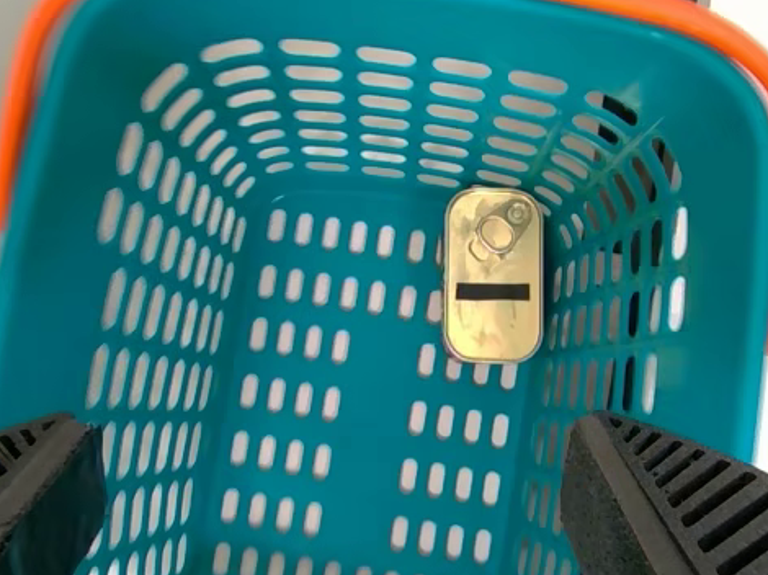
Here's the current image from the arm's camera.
Give the depth of the gold tin seen at (495, 236) relative to the camera. Answer in cm. Digits only.

34.8

is the gold tin seen at (495, 236) thinner than 2.8cm across
True or false?

False

Length of the gold tin seen at (495, 236) (longest side) in cm? Digits only.

9.5

